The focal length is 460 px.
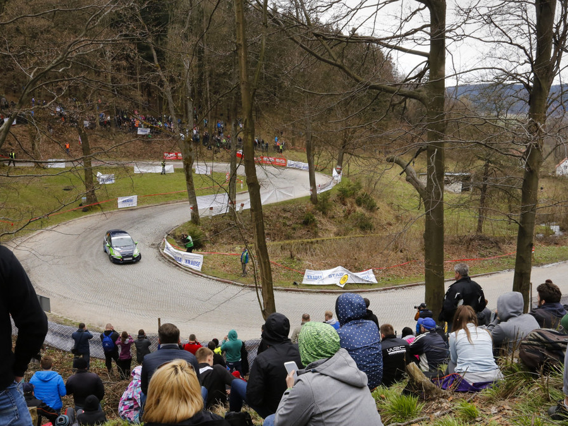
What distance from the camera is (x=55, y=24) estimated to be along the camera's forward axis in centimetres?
2112

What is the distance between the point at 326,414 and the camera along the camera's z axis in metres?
3.11

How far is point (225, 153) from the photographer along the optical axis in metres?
42.2

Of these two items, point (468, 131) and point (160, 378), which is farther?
point (468, 131)

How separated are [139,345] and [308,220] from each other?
21.4m

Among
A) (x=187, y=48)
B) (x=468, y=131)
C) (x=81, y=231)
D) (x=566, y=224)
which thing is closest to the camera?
(x=468, y=131)

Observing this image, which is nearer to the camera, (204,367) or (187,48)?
(204,367)

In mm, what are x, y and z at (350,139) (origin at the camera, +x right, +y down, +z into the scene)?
(1592, -1780, 11129)

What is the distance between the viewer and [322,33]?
980 cm

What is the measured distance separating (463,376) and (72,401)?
8.56 metres

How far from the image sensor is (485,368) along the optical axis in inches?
204

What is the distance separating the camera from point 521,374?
5.06 meters

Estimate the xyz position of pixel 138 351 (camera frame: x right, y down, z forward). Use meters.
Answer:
(-3.27, 3.10, 10.06)

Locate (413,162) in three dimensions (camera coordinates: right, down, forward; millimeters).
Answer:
(3187, -1257, 11442)

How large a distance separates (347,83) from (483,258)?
59.2 ft

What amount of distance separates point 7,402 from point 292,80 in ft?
32.0

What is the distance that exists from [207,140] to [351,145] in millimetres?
36260

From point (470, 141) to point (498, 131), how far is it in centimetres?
83

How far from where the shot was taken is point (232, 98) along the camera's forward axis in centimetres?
3106

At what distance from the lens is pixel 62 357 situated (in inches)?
495

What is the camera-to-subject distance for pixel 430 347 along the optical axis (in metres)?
6.36

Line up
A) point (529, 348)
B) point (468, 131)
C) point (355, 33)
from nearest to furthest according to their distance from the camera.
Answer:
1. point (529, 348)
2. point (355, 33)
3. point (468, 131)

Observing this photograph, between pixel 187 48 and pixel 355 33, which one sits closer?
pixel 355 33
